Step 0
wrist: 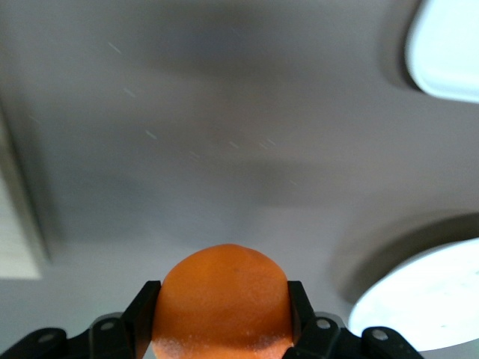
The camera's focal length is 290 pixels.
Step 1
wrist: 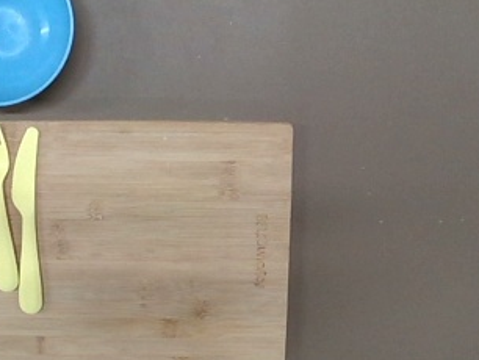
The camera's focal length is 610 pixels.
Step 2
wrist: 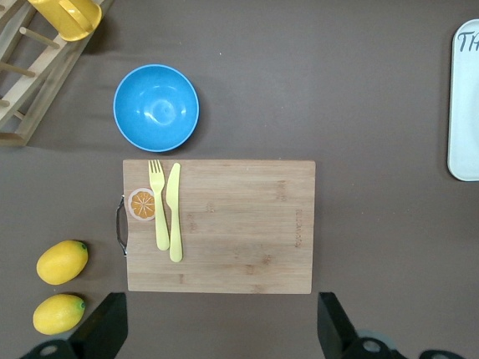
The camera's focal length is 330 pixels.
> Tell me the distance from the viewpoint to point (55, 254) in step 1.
54.7 cm
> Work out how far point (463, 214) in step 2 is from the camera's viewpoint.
55.9 cm
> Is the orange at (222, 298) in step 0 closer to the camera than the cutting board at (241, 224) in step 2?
Yes
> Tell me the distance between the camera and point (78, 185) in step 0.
21.2 cm
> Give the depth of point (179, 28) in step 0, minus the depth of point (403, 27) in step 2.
-37.1 cm
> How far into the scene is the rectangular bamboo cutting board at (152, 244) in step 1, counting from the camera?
55.5 cm
